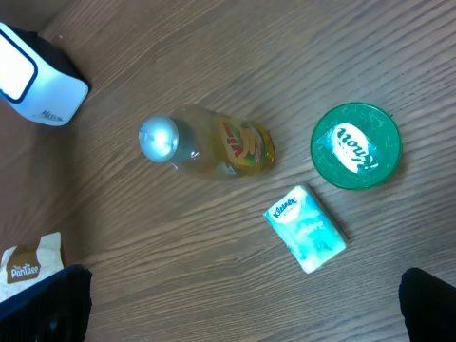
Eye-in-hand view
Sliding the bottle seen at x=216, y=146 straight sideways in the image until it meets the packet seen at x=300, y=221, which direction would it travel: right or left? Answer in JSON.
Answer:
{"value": "right"}
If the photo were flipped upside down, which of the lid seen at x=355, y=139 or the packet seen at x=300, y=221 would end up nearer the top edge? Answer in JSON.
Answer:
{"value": "the packet"}
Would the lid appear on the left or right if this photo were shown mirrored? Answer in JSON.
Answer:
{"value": "left"}
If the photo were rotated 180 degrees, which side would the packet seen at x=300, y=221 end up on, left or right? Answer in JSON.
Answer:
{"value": "left"}
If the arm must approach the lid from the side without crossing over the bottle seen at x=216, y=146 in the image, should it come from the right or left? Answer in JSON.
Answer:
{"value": "right"}
